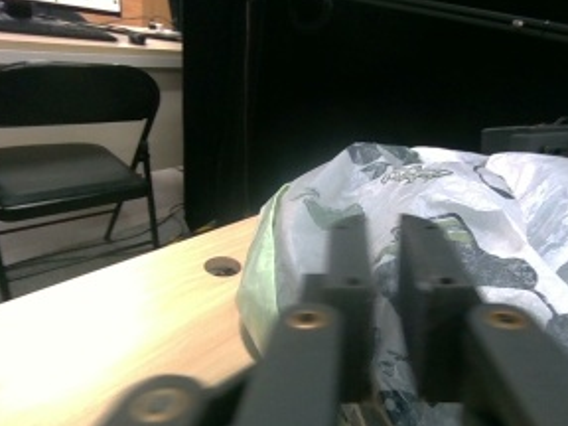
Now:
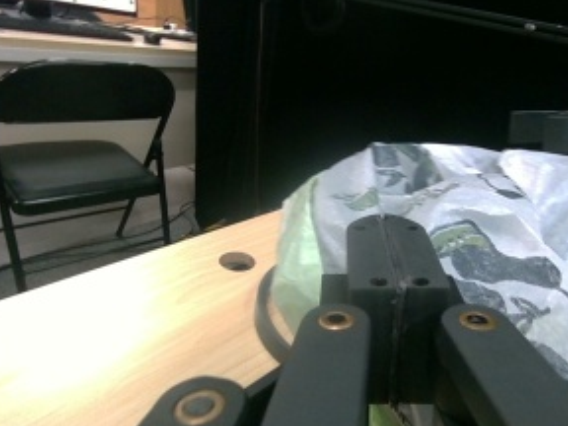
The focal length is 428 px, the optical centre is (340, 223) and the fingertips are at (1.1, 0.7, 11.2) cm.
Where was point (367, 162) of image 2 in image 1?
[347, 162]
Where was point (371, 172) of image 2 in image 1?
[351, 171]
